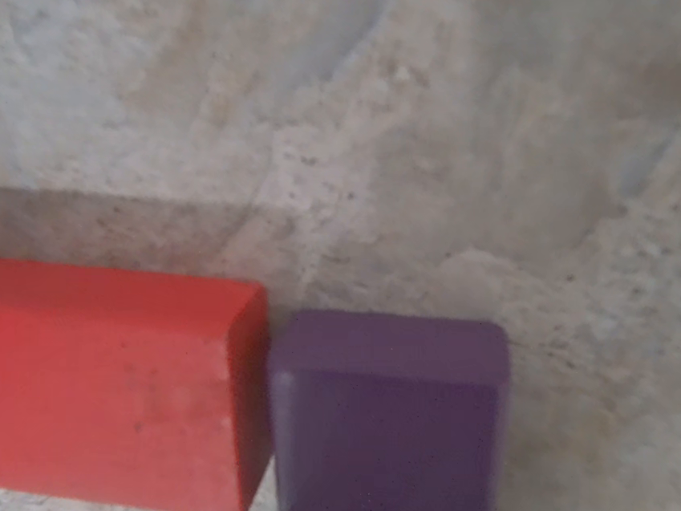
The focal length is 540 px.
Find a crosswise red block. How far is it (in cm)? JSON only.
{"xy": [38, 377], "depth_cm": 7.2}
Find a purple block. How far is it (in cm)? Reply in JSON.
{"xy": [402, 497], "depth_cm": 7.3}
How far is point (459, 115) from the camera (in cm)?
6.8
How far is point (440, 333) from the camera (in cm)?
7.4
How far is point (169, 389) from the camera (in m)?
0.07
